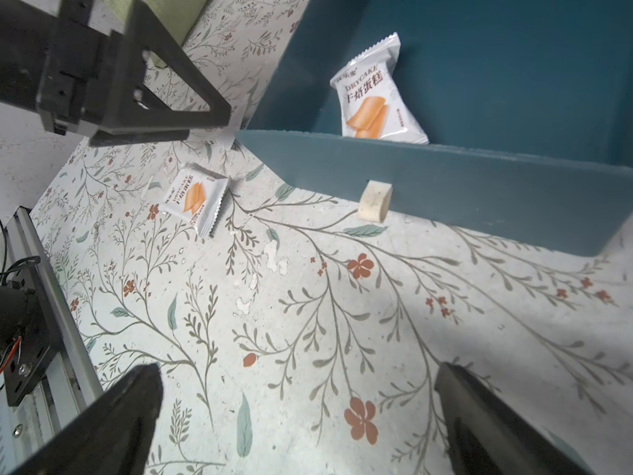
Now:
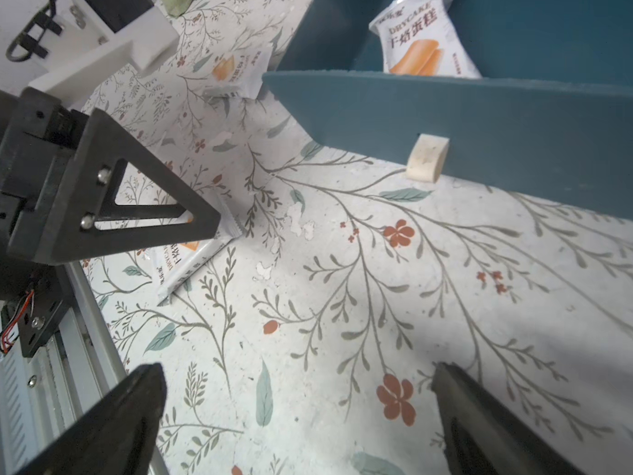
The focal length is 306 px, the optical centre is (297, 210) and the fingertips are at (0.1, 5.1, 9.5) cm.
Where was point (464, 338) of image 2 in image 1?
[416, 359]
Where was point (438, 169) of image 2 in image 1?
[383, 210]
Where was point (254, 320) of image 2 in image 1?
[234, 354]
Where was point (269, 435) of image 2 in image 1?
[249, 466]
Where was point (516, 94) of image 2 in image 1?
[447, 157]
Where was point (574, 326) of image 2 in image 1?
[505, 342]
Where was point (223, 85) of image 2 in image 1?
[204, 133]
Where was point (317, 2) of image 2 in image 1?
[285, 61]
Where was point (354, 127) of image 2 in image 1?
[318, 173]
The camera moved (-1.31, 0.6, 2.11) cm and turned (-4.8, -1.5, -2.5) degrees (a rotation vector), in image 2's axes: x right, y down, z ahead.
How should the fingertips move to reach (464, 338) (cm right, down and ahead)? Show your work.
Match in image 1: (416, 359)
Lens distortion: small
Corrected for the turn = (416, 359) rotated by (4.8, 1.5, 2.5) degrees = (415, 335)
Disparity in x = 415 - 464 = -49 px
Pixels from centre = 415 - 297 = 118 px
Depth = (focal length * move right - pixels from centre * move ahead) / disparity = (306 * (-1.31) - 118 * 2.11) / (-49) = (-400.86 - 248.98) / (-49) = -649.84 / (-49) = 13.3 cm
Right of the camera ≈ 7.2 cm
Down from the camera ≈ 5.2 cm
Offset = (right, down, depth) - fingertips = (7.2, 5.2, 13.3) - (0.1, 5.1, 9.5) = (7.1, 0.1, 3.8) cm
Between the fingers? no
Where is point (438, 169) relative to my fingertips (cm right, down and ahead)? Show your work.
Match in image 1: (383, 210)
Lens distortion: small
Corrected for the turn = (383, 210) rotated by (4.8, 1.5, 2.5) degrees = (392, 188)
Disparity in x = 392 - 438 = -46 px
Pixels from centre = 392 - 297 = 95 px
Depth = (focal length * move right - pixels from centre * move ahead) / disparity = (306 * (-1.31) - 95 * 2.11) / (-46) = (-400.86 - 200.45) / (-46) = -601.31 / (-46) = 13.1 cm
Right of the camera ≈ 6.0 cm
Down from the camera ≈ -1.6 cm
Offset = (right, down, depth) - fingertips = (6.0, -1.6, 13.1) - (0.1, 5.1, 9.5) = (5.9, -6.7, 3.6) cm
Between the fingers? no
